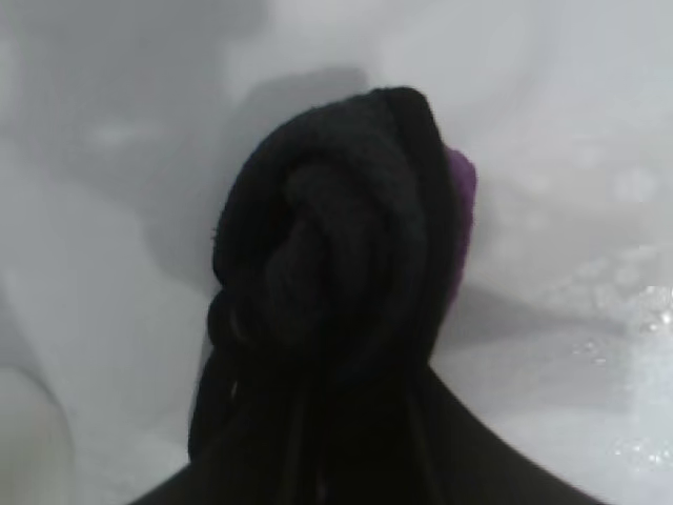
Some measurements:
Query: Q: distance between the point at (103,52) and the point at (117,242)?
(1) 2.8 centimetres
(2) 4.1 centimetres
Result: (2) 4.1 centimetres
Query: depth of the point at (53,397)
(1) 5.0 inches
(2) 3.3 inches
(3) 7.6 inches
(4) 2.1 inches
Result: (1) 5.0 inches
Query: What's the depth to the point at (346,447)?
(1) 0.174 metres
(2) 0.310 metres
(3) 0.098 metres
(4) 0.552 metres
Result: (3) 0.098 metres
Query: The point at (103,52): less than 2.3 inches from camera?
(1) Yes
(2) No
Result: (2) No
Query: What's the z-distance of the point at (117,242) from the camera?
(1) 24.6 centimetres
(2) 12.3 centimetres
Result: (2) 12.3 centimetres
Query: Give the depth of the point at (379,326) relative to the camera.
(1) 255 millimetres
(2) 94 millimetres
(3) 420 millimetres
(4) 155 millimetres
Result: (2) 94 millimetres
